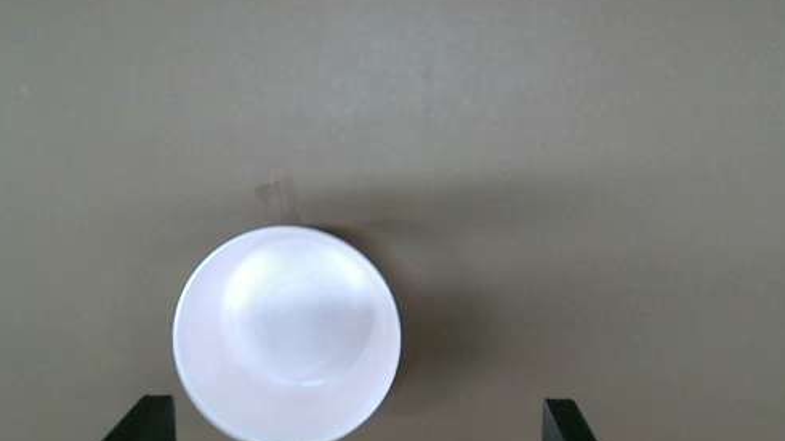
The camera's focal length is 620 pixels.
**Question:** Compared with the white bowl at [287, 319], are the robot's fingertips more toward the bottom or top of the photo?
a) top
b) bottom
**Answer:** b

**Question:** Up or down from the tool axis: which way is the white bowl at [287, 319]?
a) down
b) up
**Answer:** a

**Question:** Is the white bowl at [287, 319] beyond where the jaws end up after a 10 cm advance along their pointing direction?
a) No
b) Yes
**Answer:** b

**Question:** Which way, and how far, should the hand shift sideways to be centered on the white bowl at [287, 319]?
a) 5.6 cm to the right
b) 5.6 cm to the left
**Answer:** b

